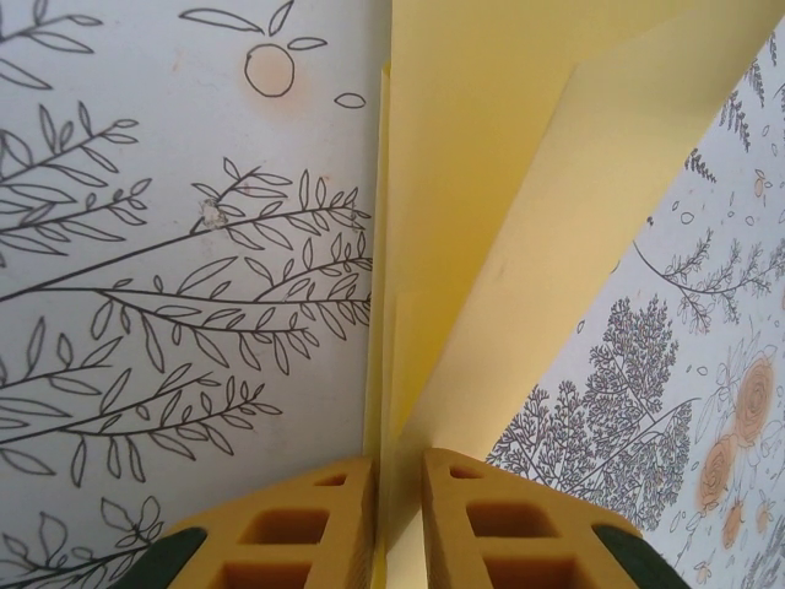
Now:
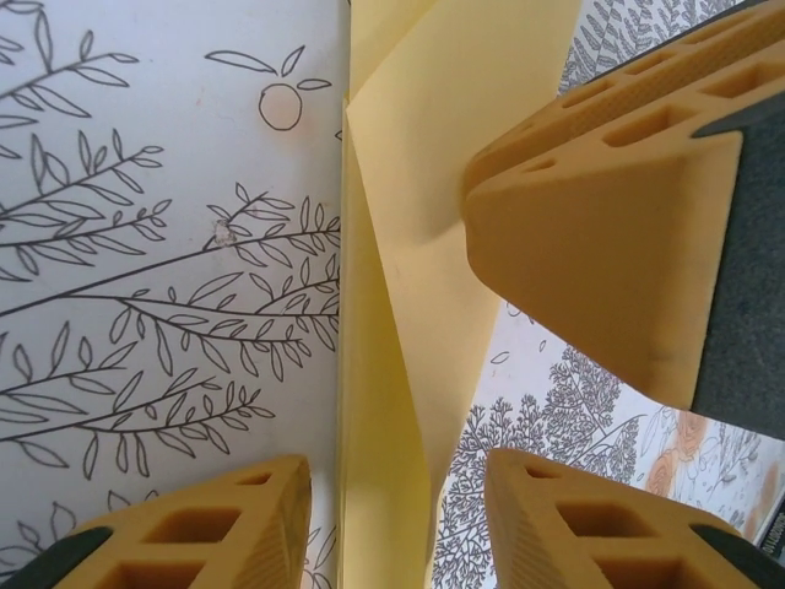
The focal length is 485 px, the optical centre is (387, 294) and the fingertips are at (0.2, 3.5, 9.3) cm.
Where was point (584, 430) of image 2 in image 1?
[630, 416]
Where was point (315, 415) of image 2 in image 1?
[328, 410]
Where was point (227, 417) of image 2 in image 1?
[228, 416]
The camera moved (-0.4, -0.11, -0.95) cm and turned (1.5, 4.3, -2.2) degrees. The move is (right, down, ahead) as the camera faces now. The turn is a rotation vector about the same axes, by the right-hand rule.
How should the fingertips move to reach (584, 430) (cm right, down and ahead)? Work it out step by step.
Match in image 1: (630, 416)
Lens distortion: small
With the camera's turn undone = (630, 416) rotated by (-1.5, -4.3, 2.2) degrees = (583, 434)
Disparity in y = 434 - 430 = 4 px, too small to triangulate
Estimated depth ≈ 16.4 cm
Right of the camera = (x - centre x) × depth / focal length = (584 - 387) × 16.4 / 485 = 6.7 cm
Down from the camera = (y - centre y) × depth / focal length = (430 - 294) × 16.4 / 485 = 4.6 cm
From the fingertips = (right, down, depth) - fingertips = (6.7, 4.6, 16.4) - (0.2, 3.5, 9.3) = (6.5, 1.1, 7.1) cm
Between the fingers? no
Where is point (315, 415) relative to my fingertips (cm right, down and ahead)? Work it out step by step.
Match in image 1: (328, 410)
Lens distortion: small
With the camera's turn undone = (328, 410) rotated by (-1.5, -4.3, 2.2) degrees = (285, 422)
Disparity in x = 285 - 315 = -30 px
Pixels from centre = 285 - 387 = -102 px
Depth = (focal length × move right - pixels from centre × move ahead) / disparity = (485 × (-0.4) - (-102) × (-0.95)) / (-30) = (-194 - 96.9) / (-30) = -290.9 / (-30) = 9.7 cm
Right of the camera = (x - centre x) × depth / focal length = (315 - 387) × 9.7 / 485 = -1.4 cm
Down from the camera = (y - centre y) × depth / focal length = (415 - 294) × 9.7 / 485 = 2.4 cm
From the fingertips = (right, down, depth) - fingertips = (-1.4, 2.4, 9.7) - (0.2, 3.5, 9.3) = (-1.6, -1.1, 0.4) cm
Between the fingers? maybe
